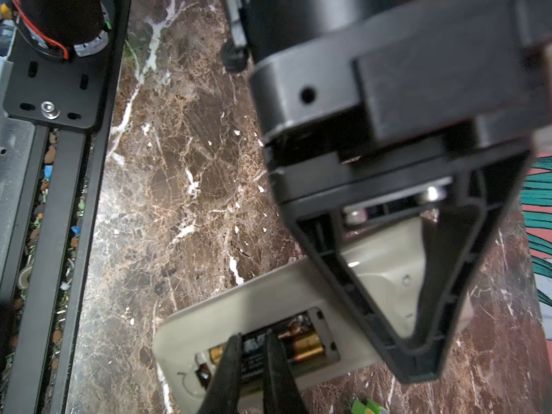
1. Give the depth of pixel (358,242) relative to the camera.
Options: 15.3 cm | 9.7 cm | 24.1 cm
9.7 cm
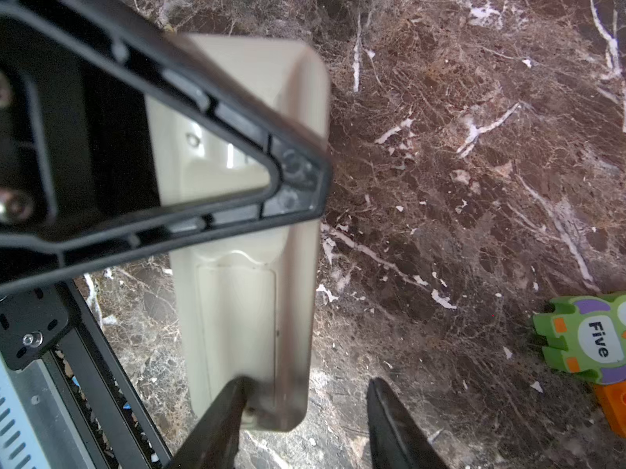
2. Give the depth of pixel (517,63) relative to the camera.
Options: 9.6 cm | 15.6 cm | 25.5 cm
25.5 cm
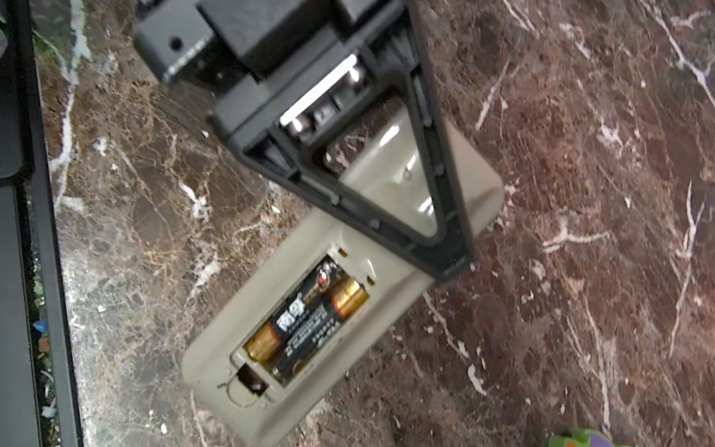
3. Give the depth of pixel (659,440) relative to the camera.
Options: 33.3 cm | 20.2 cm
33.3 cm
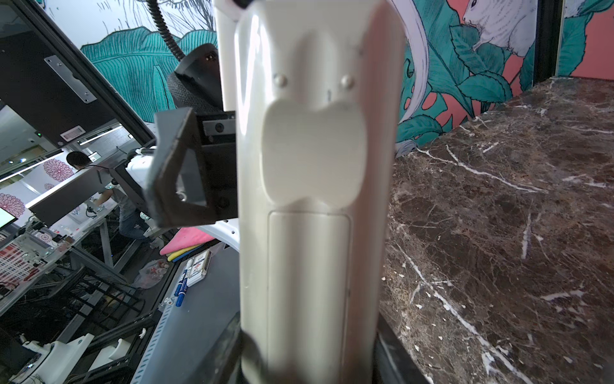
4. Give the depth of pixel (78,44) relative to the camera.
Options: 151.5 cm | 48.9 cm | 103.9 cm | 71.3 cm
48.9 cm
